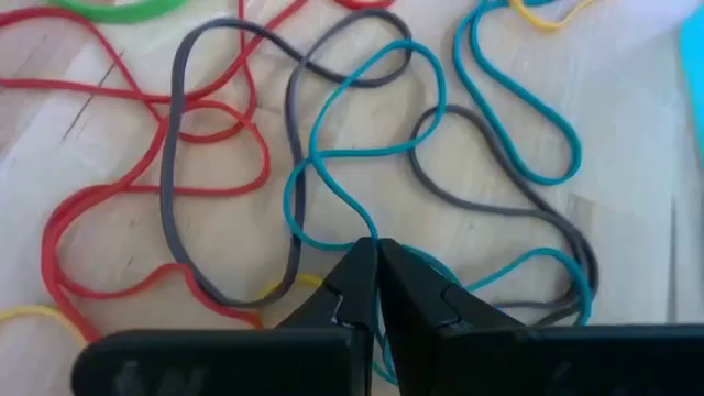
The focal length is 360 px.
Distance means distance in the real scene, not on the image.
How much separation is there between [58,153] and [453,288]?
119 mm

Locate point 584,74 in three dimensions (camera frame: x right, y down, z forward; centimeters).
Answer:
(9.8, -5.1, 14.8)

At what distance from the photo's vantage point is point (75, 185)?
10.6 centimetres

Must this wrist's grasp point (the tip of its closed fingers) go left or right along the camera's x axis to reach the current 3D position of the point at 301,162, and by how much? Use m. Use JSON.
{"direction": "left", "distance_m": 0.026}

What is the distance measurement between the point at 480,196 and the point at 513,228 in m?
0.02

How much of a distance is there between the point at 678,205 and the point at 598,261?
0.04 meters

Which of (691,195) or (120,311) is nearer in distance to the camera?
(120,311)

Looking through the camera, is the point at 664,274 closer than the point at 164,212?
No

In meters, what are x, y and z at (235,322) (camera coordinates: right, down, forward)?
(-0.033, 0.036, 0.103)

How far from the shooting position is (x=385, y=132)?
0.414 ft

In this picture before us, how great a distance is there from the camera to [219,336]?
0.114ft

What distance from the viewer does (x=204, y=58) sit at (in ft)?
0.40

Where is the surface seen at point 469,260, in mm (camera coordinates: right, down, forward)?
(40, 21, 119)

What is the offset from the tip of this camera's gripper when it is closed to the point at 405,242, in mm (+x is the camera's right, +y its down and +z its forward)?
(8, -3, 8)

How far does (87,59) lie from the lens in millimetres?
116

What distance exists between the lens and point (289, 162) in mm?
118

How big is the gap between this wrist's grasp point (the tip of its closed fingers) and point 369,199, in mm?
20

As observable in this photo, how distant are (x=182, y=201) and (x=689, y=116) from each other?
203 millimetres

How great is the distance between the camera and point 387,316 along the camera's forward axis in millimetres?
94

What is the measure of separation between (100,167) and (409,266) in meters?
0.10

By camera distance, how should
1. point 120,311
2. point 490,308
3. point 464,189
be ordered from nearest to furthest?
point 490,308 < point 120,311 < point 464,189

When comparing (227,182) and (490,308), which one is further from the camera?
(227,182)

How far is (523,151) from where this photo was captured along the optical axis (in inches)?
5.25

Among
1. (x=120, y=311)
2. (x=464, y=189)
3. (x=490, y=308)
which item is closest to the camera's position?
(x=490, y=308)

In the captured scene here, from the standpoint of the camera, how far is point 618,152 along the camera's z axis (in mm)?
140

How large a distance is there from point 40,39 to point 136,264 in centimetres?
8.2

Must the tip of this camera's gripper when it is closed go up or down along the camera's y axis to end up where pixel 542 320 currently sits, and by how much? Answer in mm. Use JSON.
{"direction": "down", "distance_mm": 22}
